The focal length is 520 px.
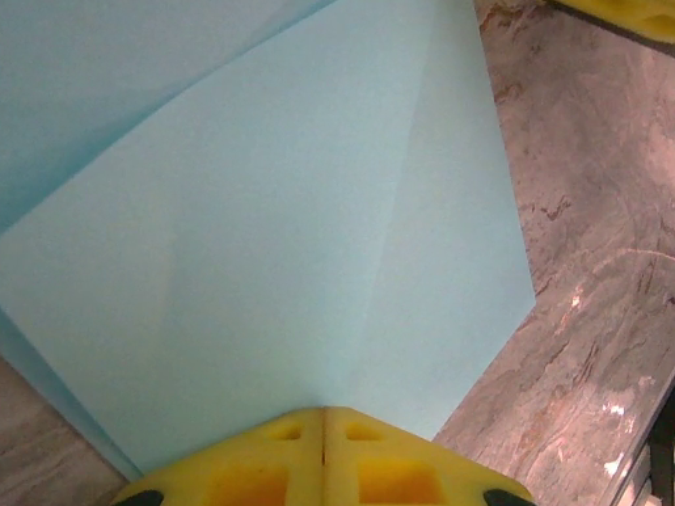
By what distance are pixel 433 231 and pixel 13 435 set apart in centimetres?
7.9

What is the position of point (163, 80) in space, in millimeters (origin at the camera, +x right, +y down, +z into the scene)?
(-22, -22, 63)

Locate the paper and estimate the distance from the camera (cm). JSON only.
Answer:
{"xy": [279, 216], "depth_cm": 8.0}

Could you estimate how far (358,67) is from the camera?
84 millimetres

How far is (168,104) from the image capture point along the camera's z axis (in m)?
0.064

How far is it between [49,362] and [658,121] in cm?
19.7

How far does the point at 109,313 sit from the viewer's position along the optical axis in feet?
0.211

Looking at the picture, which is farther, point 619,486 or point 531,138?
point 619,486

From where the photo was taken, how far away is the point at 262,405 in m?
0.085

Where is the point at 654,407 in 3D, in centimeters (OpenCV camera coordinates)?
(15.1, 7.3, 25.1)

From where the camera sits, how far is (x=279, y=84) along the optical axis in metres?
0.075

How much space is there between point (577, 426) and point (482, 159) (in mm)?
122

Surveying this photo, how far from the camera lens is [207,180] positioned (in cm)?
7.0

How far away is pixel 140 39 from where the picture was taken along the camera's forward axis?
60 millimetres

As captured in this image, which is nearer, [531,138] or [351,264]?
[351,264]

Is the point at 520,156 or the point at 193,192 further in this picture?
the point at 520,156

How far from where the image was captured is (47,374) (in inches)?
2.39

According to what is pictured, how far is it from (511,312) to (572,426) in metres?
0.074
